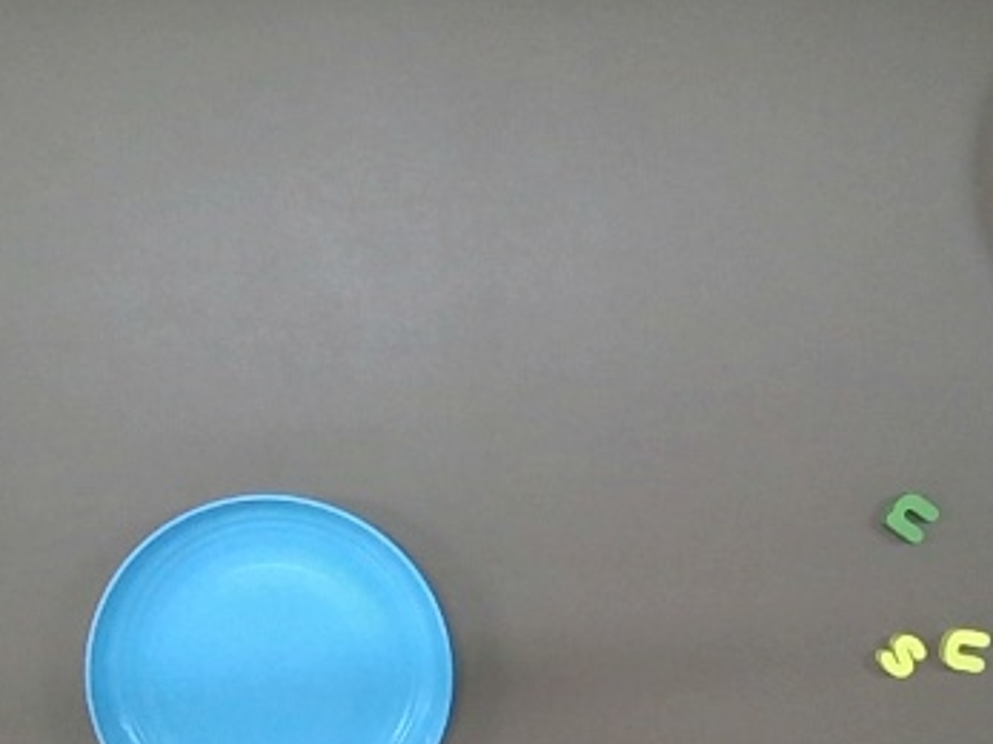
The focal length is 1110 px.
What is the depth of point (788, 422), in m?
0.61
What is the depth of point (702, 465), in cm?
61.5
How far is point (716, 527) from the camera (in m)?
0.62
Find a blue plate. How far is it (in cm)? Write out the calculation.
Location: (267, 639)
Edges: (87, 673), (450, 673)
Apparent size = 450 - 87 = 363 px
Physical size ≈ 19.7 cm
Distance = focal length × physical size / apparent size = 1110 × 19.7 / 363 = 60.2 cm
